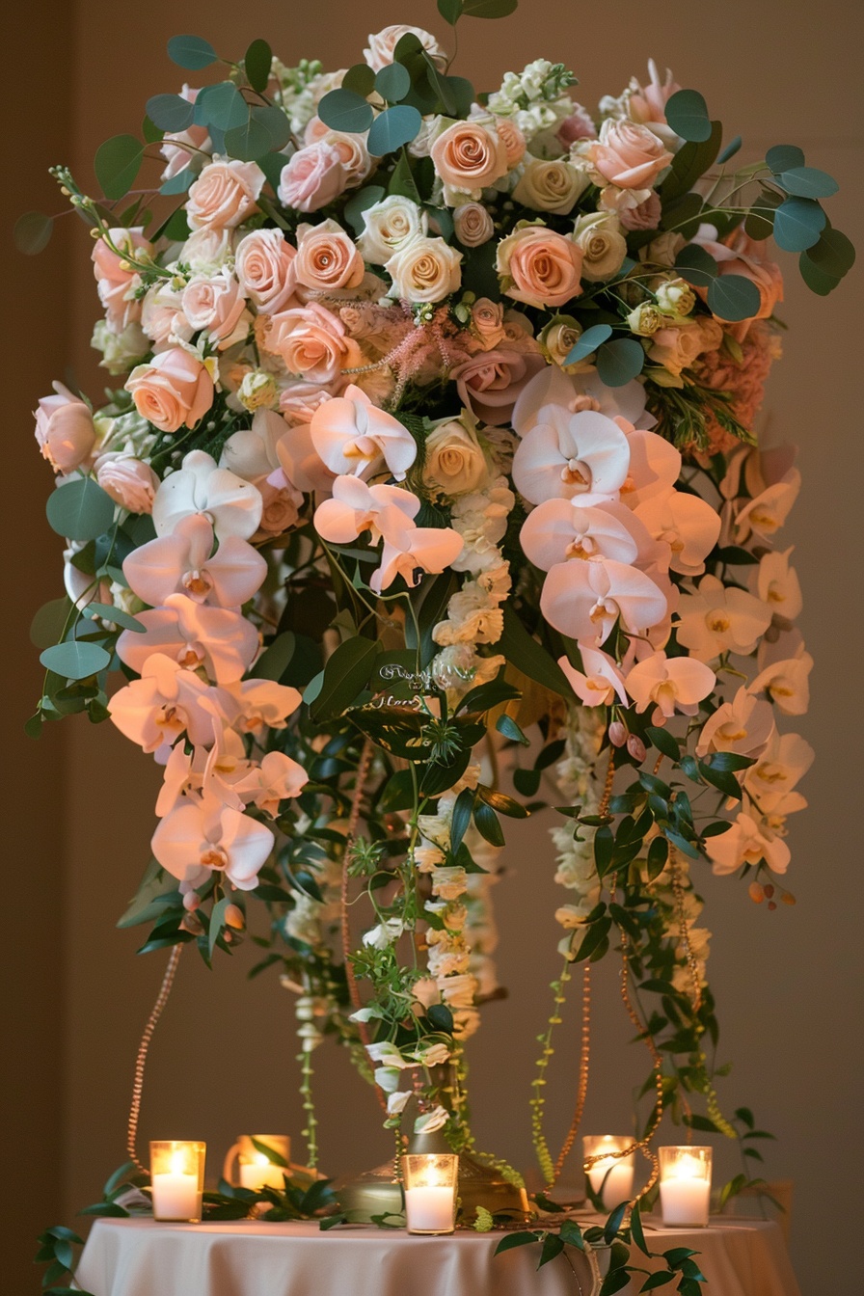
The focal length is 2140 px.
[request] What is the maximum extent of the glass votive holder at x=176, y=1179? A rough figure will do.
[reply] Physically, the glass votive holder at x=176, y=1179 is about 6 cm in length.
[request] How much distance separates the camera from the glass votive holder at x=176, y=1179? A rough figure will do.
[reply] The camera sees the glass votive holder at x=176, y=1179 at a depth of 165 cm.
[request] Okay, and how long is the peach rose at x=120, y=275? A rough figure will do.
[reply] The true length of the peach rose at x=120, y=275, not its pixel size, is 8 cm.
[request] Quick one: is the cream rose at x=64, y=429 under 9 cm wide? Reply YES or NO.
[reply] YES
